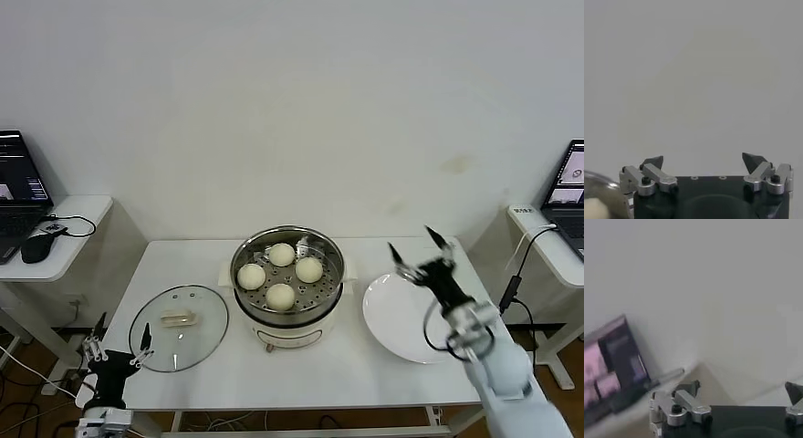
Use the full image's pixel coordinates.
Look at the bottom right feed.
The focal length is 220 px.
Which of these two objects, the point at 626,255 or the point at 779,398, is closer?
the point at 779,398

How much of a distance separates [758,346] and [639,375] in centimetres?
43.4

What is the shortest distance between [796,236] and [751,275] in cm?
17.1

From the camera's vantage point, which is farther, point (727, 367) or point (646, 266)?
point (646, 266)

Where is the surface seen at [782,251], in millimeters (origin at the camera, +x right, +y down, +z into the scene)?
(268, -234, 628)

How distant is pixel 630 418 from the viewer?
0.48 meters

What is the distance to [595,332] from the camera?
0.90 meters

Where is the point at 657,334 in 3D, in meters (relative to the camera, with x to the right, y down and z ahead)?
(-0.124, 0.023, 0.831)

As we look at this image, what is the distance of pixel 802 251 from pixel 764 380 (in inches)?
16.59

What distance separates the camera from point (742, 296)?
0.69 m

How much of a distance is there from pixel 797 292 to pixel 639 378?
0.61m

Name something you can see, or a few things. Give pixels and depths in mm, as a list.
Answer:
- laptop (603,364): 887 mm

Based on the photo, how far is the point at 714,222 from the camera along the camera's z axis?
0.70 meters

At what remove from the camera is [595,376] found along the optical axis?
2.967 feet

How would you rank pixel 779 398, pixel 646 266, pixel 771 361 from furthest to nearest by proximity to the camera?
1. pixel 646 266
2. pixel 771 361
3. pixel 779 398

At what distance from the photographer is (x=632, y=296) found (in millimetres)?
851

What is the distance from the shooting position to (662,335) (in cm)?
82.4

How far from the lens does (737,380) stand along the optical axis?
0.73 meters
